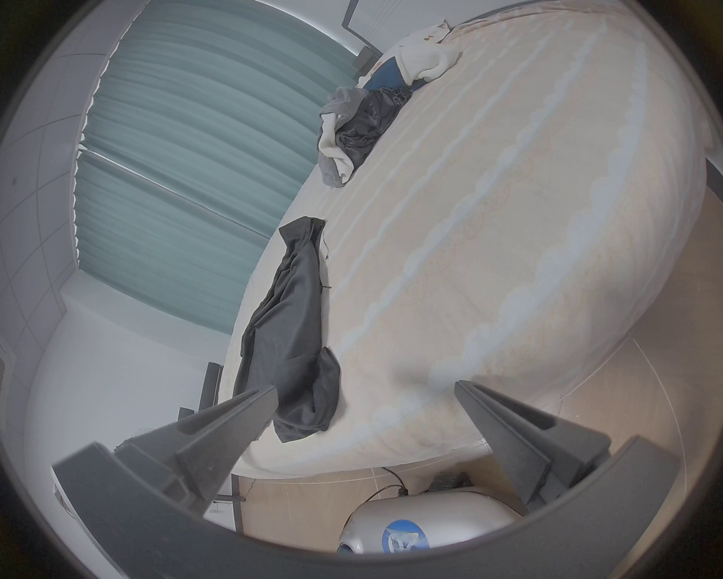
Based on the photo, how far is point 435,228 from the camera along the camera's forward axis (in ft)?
0.481

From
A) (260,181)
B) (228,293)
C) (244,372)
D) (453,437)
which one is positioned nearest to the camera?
(453,437)

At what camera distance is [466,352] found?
100 mm

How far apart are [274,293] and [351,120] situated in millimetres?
452

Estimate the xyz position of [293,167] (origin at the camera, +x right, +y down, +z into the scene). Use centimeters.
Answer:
(-55.1, -99.8, 138.8)

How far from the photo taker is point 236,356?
70.9cm

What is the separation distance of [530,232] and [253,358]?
56.5 cm

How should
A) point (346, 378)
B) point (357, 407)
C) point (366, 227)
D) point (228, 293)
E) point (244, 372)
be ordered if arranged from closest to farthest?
point (357, 407), point (346, 378), point (366, 227), point (244, 372), point (228, 293)

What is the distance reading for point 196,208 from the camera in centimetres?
133.7

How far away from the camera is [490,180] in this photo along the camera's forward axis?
0.384ft

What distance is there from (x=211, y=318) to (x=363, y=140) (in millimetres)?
2746

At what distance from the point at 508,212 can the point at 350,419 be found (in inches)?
7.65

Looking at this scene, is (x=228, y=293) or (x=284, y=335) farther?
(x=228, y=293)

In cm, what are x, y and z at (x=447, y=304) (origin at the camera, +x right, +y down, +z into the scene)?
(5.5, 0.9, 11.7)

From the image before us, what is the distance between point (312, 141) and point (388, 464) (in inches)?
70.88

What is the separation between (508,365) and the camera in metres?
0.085

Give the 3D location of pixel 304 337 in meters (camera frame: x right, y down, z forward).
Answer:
(-0.060, 0.051, 0.203)

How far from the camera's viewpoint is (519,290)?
8.6 cm

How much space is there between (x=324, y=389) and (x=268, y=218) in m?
1.815

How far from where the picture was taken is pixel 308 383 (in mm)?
179

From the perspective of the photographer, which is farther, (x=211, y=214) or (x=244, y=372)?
(x=211, y=214)

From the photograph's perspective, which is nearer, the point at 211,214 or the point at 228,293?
the point at 211,214

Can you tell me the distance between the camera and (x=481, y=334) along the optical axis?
0.317 feet
